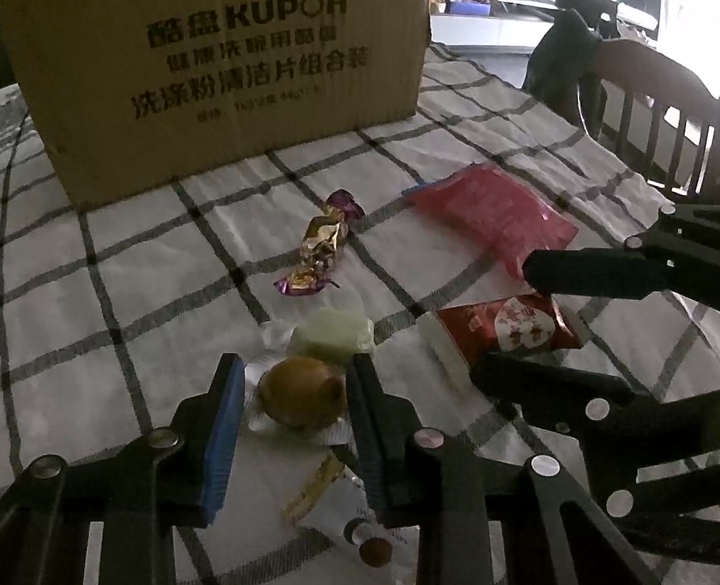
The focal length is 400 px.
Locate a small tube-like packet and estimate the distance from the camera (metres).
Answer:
(337, 509), 0.106 metres

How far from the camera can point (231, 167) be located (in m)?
0.21

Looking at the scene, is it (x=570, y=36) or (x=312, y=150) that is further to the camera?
(x=570, y=36)

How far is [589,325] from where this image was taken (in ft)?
0.53

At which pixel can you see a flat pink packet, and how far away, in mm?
(492, 212), 175 mm

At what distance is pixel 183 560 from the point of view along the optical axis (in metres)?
0.09

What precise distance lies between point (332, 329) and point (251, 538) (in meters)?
0.08

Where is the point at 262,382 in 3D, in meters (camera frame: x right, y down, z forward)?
(-0.031, 0.030, 0.125)

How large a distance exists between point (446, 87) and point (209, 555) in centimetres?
34.2

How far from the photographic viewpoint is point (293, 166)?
21.3 cm

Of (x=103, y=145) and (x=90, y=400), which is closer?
(x=90, y=400)

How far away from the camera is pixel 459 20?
1822 millimetres

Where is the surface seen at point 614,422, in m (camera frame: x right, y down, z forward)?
(0.065, 0.033, 0.081)

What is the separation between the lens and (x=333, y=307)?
0.16 metres

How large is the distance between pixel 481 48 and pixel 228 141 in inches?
99.30

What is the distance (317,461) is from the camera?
0.12 metres

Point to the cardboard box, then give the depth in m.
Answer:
(222, 45), 0.152 m

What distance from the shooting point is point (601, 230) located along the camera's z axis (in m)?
0.19

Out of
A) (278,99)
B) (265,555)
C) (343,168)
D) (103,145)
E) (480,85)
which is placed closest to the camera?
(265,555)

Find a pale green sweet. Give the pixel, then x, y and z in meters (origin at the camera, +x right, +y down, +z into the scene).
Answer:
[332,334], at (-0.010, 0.015, 0.139)

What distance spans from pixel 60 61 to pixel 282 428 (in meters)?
0.18

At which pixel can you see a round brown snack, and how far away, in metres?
(300, 392), 0.120 metres
